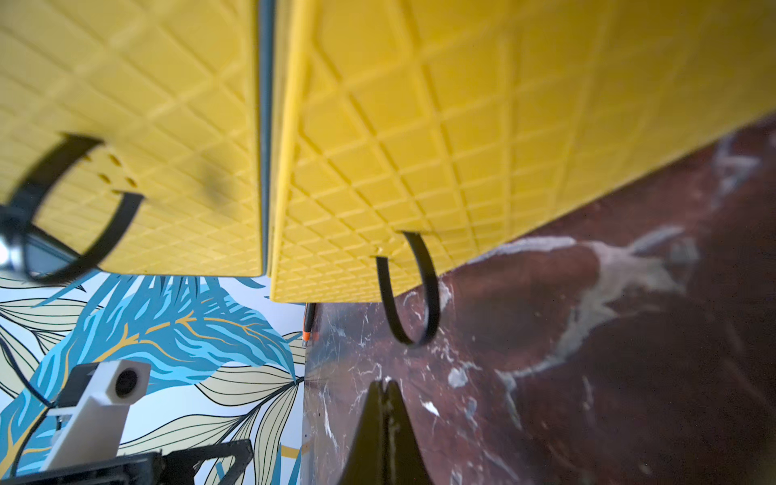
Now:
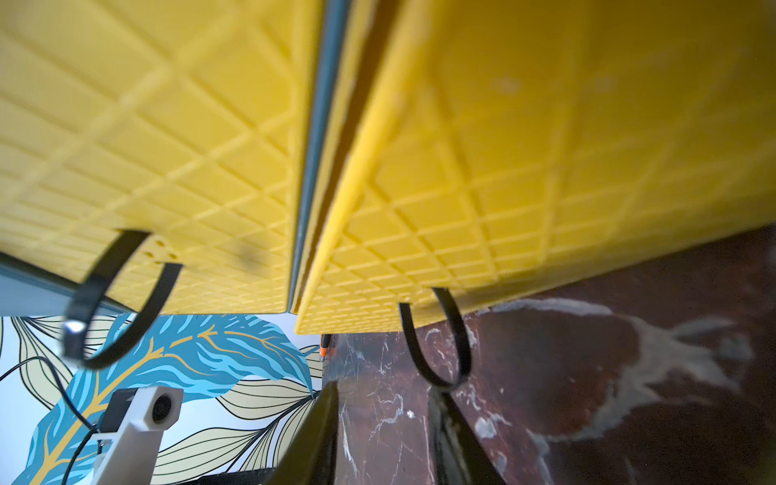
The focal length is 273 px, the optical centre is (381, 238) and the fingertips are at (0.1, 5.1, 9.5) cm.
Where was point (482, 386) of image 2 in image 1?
[455, 338]
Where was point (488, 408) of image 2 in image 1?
[460, 358]
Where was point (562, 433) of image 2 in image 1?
[528, 366]
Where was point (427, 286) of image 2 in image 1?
[398, 229]
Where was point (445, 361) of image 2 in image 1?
[422, 321]
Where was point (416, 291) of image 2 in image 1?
[389, 239]
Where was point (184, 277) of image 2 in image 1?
[147, 216]
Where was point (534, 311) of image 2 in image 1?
[504, 255]
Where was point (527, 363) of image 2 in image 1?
[497, 307]
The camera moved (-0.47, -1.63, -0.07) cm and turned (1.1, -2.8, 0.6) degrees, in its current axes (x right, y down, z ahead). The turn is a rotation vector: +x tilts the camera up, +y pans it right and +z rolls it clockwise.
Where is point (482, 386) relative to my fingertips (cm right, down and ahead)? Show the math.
Match in image 1: (455, 338)
Lens distortion: small
With the camera's turn undone = (455, 338) rotated by (-1.1, 2.8, -0.6) degrees = (471, 345)
Disparity in y = 345 - 386 = -41 px
Pixels from centre = 345 - 238 = 107 px
Depth = (focal length × move down - pixels from centre × move ahead) / disparity = (273 × (-1.63) - 107 × (-0.07)) / (-41) = (-444.99 - (-7.49)) / (-41) = -437.5 / (-41) = 10.7 cm
Right of the camera ≈ 4.0 cm
Down from the camera ≈ 5.4 cm
From the fingertips = (right, down, depth) - fingertips = (4.0, 5.4, 10.7) - (0.1, 5.1, 9.5) = (3.9, 0.3, 1.2) cm
Would closing now pinch that exact spot? maybe
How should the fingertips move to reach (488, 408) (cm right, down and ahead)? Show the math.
Match in image 1: (460, 358)
Lens distortion: small, but non-square pixels can throw off triangulation
Estimated depth ≈ 11.0 cm
Right of the camera ≈ 4.3 cm
Down from the camera ≈ 6.4 cm
From the fingertips = (right, down, depth) - fingertips = (4.3, 6.4, 11.0) - (0.1, 5.1, 9.5) = (4.2, 1.3, 1.5) cm
Would closing now pinch that exact spot? no
